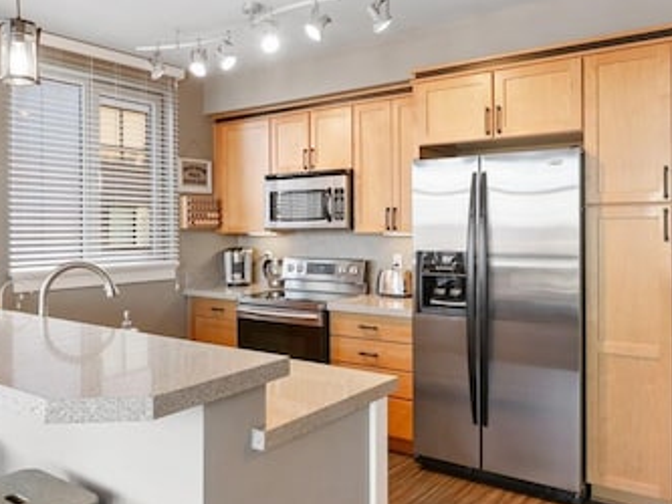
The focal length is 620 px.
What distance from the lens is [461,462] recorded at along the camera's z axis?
11.8 feet

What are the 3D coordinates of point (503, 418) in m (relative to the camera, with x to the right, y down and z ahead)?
(0.87, 0.88, 3.45)

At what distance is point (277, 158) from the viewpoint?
15.6 ft

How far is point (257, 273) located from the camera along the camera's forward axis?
5.21 m

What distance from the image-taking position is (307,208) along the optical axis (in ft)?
14.9

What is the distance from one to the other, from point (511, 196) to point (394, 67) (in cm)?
138

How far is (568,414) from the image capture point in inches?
129

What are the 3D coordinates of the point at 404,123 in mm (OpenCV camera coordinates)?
(452, -880, 4227)

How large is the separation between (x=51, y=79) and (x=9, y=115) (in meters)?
0.41

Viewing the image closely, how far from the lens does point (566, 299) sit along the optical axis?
10.6ft

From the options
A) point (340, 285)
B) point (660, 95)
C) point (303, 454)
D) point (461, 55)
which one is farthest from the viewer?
point (340, 285)

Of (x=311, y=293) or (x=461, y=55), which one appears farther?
(x=311, y=293)

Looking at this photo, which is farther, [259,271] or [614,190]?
[259,271]

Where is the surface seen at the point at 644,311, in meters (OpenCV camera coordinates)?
(1.47, 0.28, 3.17)

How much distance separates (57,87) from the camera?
392cm

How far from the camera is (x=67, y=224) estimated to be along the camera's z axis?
401 centimetres

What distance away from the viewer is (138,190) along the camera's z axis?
453 cm

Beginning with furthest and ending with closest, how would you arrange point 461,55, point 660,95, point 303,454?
1. point 461,55
2. point 660,95
3. point 303,454

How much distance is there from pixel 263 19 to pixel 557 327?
218 cm

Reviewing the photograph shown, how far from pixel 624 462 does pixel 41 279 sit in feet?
11.3

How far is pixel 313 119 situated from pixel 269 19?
1.41m

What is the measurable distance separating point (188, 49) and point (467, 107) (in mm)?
1937

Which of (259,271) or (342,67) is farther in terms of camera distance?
(259,271)
